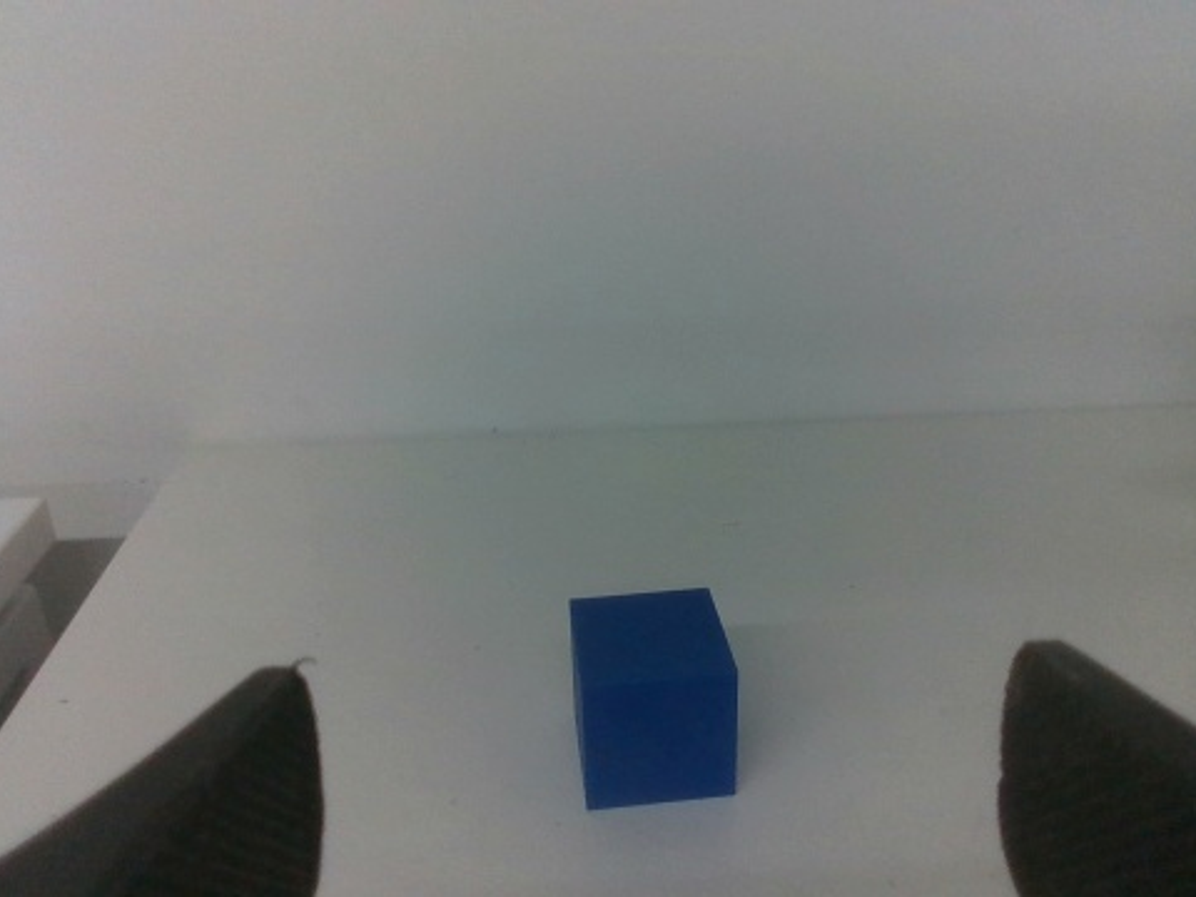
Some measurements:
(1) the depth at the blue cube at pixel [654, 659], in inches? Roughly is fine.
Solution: It's 14 inches away.
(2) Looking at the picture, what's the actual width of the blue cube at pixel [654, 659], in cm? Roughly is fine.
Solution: Just about 5 centimetres.
